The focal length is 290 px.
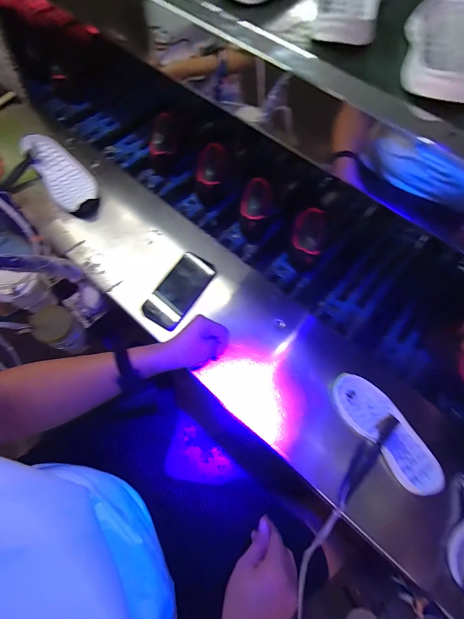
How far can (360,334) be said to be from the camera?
62.2 centimetres

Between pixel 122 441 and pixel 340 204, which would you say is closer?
pixel 122 441

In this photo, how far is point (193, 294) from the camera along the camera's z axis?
1.930 feet

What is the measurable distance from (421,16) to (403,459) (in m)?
0.637

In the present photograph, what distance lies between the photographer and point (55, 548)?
25.9 centimetres

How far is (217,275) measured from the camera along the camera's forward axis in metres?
0.626

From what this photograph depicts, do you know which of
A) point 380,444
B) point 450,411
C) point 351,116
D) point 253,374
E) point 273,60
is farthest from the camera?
point 253,374

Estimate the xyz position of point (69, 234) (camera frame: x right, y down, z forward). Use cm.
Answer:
(-36.2, -16.7, 65.8)

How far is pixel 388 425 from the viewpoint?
1.550 ft

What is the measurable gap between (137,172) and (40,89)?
20.47 inches

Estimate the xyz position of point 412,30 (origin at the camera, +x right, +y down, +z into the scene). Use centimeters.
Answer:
(23.3, -35.9, 38.0)

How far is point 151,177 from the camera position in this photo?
0.795m

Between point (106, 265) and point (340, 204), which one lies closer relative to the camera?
point (106, 265)

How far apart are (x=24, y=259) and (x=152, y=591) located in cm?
50.2

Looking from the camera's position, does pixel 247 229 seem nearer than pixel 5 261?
No

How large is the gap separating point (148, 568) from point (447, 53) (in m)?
0.703

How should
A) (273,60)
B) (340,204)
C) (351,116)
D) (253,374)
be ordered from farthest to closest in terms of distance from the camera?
(253,374) → (340,204) → (351,116) → (273,60)

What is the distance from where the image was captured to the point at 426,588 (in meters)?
0.422

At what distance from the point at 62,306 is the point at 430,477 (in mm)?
742

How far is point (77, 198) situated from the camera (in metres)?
0.682

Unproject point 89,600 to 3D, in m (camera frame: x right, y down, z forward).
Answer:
(-0.122, 0.249, 0.253)

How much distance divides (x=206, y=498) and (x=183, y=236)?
0.568 metres

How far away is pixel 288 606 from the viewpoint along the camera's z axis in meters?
0.349
